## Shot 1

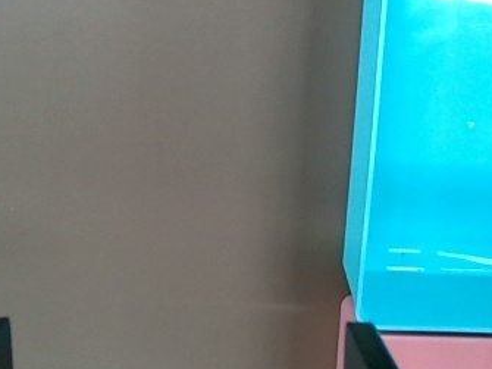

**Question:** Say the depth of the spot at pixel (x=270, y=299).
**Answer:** It's about 23.0 in away.

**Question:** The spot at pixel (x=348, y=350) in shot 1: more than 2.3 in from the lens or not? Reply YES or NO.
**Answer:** YES

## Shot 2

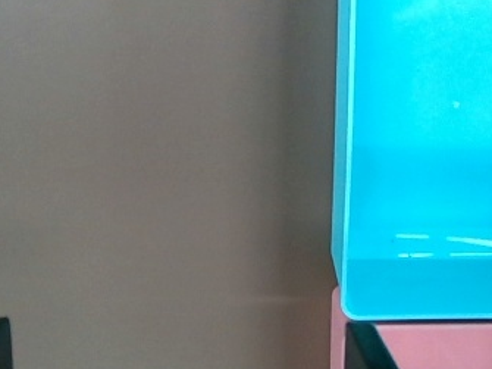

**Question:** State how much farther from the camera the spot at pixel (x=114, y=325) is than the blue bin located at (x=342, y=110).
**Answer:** That's about 4.4 in.

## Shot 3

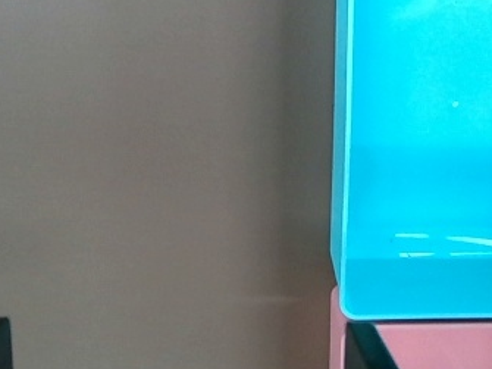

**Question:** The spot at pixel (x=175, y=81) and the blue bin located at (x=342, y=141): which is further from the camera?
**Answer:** The spot at pixel (x=175, y=81) is further.

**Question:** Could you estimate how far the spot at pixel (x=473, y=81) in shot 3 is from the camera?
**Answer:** It's about 20.7 in away.

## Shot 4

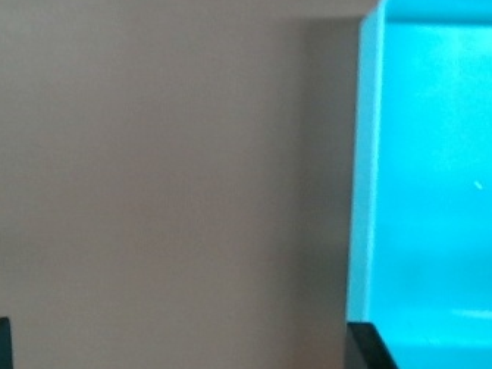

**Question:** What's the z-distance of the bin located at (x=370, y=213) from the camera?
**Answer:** The depth is 16.5 in.

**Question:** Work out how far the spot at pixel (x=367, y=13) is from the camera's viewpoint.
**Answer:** It's 19.2 in away.

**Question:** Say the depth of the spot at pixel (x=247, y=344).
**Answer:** Its depth is about 21.4 in.

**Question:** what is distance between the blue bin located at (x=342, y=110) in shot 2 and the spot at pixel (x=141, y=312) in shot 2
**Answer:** That's roughly 11.1 in.

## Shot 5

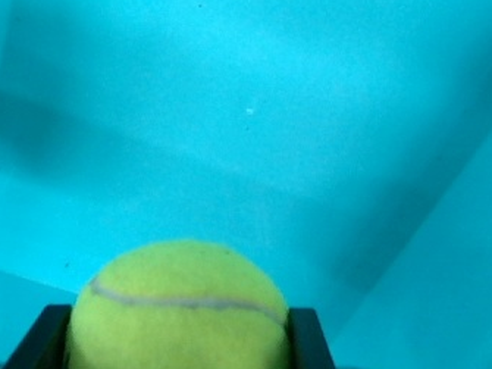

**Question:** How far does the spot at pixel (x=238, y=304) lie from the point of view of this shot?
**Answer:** That's 5.6 in.

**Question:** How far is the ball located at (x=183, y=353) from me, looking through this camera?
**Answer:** Its depth is about 5.2 in.

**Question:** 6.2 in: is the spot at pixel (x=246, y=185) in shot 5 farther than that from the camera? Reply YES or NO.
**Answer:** YES

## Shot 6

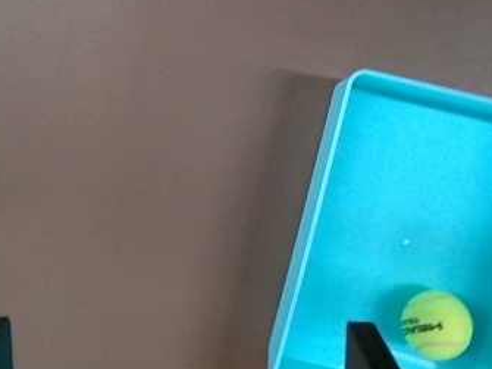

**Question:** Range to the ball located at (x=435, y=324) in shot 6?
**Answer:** Somewhere near 22.2 in.

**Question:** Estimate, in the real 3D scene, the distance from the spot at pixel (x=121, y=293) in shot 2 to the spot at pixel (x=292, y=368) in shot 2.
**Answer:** Roughly 7.4 in.

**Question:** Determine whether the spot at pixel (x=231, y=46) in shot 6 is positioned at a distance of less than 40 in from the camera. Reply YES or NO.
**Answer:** YES

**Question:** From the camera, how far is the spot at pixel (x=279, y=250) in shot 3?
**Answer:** That's 22.1 in.

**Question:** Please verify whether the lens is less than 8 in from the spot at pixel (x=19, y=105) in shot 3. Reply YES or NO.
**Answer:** NO

